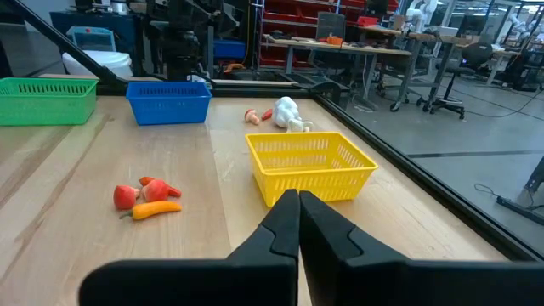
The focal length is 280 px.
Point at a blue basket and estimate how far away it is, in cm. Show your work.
Position in the image: (167, 102)
Opposite edges: (130, 103), (208, 103)
Apparent size = 208 - 130 = 78 px
Real size ≈ 13.6 cm
Depth = focal length × real size / apparent size = 280 × 13.6 / 78 = 48.8 cm
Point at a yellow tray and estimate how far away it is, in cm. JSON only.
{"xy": [312, 161], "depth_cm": 43.0}
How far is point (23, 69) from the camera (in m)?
3.147
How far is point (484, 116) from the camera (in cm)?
376.2
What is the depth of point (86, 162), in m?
0.388
